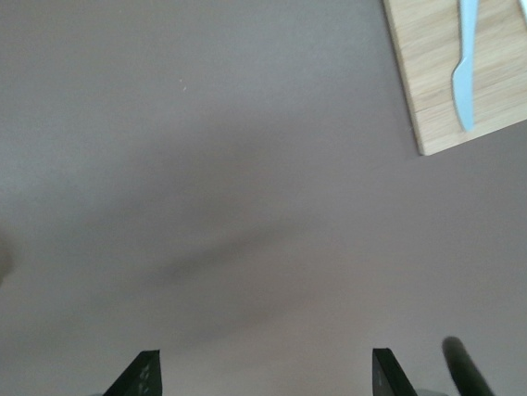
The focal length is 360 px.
Would cropping away the left half of the photo leave the part of the board at (x=521, y=83) in it?
1. yes
2. no
Answer:
1
If I poke the board at (x=521, y=83) on its left side, will it slide toward the centre of the photo?
1. yes
2. no
Answer:
2
